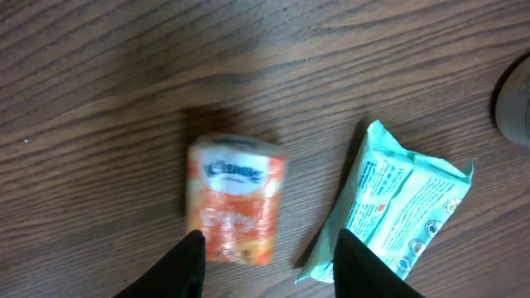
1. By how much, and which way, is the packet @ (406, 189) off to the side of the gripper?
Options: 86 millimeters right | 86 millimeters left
86 millimeters right
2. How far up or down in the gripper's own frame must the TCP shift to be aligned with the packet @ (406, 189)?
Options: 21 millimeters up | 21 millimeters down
21 millimeters down
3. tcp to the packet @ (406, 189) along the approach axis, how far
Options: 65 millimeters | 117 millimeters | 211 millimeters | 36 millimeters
65 millimeters
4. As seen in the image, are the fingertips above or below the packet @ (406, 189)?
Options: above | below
below
